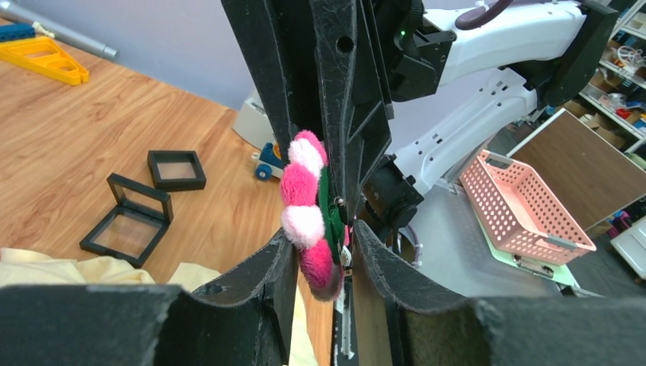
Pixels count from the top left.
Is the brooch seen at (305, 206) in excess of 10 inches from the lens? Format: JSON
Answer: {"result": false}
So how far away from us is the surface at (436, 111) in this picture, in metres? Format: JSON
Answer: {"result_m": 0.75}
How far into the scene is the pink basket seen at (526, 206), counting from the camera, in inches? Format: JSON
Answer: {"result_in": 34}
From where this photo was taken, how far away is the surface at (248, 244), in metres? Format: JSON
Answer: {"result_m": 0.46}
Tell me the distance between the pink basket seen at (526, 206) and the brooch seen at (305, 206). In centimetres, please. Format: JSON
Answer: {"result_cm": 92}
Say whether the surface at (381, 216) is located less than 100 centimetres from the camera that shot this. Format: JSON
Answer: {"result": true}
